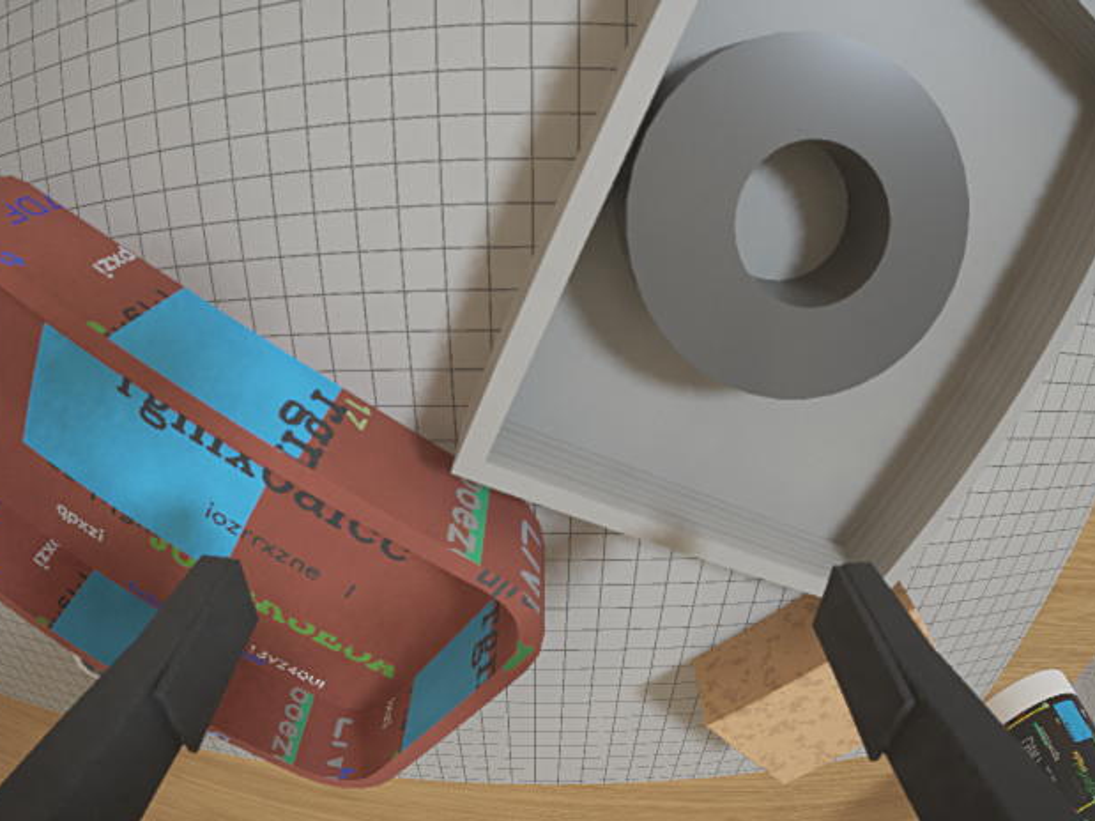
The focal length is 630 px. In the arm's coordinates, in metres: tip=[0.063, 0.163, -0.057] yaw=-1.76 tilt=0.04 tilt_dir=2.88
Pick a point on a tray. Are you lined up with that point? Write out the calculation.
Tray: pixel (885, 441)
Spot straight below the gripper: (537, 486)
Offset right in the image ≈ 0.090 m
Offset up in the image ≈ 0.000 m
Image right, in the arm's axes = (cos(yaw), sin(yaw)) = (cos(-1.76), sin(-1.76)) = (-0.188, -0.982)
Image up, in the arm's axes = (-sin(yaw), cos(yaw)) = (0.982, -0.188)
Move = offset right · image right + offset up · image up = 0.090 · (-0.188, -0.982) + 0.000 · (0.982, -0.188) = (-0.017, -0.088) m
Target = tip + move = (0.063, 0.163) + (-0.017, -0.088) = (0.046, 0.075) m
Length of the move = √((-0.017)² + (-0.088)²) = 0.090 m
Lined up (within 0.02 m)? 0.090 ≥ 0.02, so no
